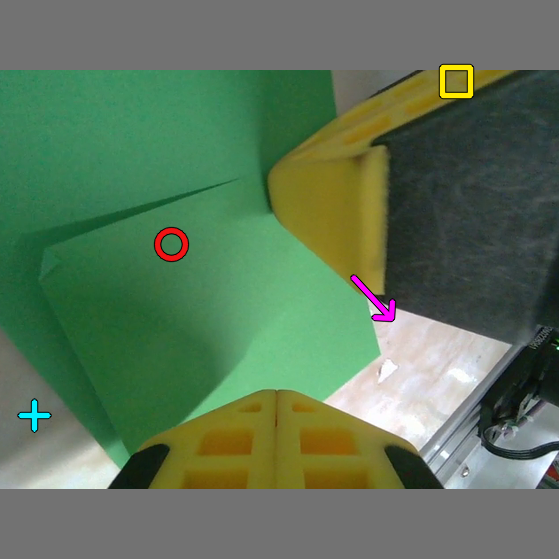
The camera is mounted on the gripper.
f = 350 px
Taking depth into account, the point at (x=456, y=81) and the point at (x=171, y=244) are 2.7 inches apart.
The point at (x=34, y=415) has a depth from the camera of 3.0 inches.
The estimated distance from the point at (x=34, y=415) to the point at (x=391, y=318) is 5.3 inches.
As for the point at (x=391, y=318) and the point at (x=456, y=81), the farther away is the point at (x=391, y=318).
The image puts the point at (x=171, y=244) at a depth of 3.3 inches.
